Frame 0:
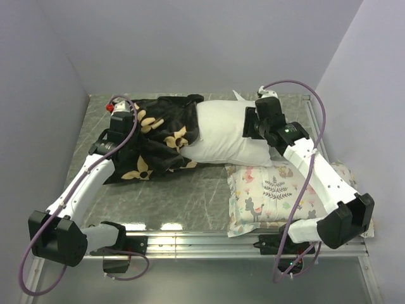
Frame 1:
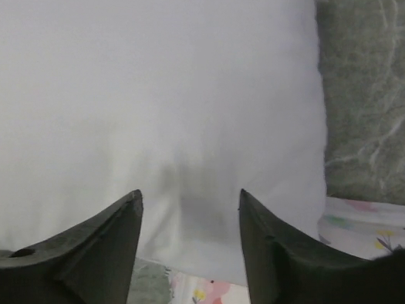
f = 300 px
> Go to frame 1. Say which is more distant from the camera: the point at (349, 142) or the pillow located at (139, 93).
point at (349, 142)
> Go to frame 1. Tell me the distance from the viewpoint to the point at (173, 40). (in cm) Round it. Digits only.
17
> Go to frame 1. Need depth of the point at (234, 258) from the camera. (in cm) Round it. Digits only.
19
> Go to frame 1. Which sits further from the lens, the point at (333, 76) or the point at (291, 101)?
point at (333, 76)
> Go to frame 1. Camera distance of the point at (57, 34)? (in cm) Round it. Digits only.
17
